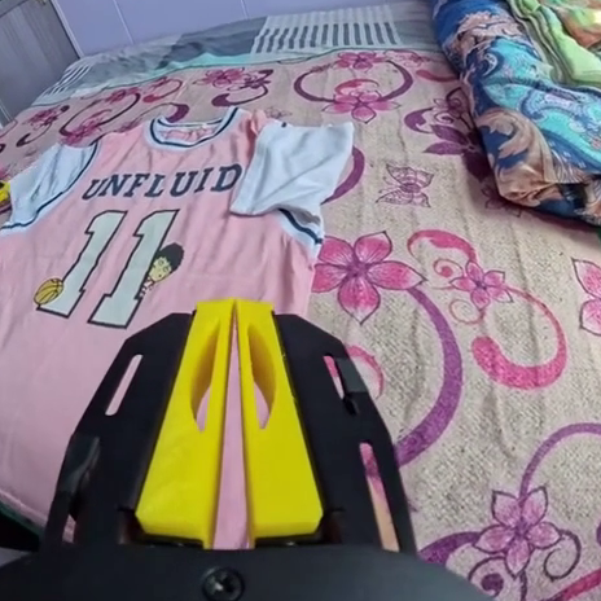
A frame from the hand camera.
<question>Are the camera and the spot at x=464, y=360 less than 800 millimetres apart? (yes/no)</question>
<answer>yes</answer>
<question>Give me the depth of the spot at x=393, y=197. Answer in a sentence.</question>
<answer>The distance from the camera to the spot at x=393, y=197 comes out to 516 millimetres.</answer>
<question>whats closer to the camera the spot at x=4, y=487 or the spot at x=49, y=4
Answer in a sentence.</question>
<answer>The nearer to the camera, of the spot at x=4, y=487 and the spot at x=49, y=4, is the spot at x=4, y=487.</answer>
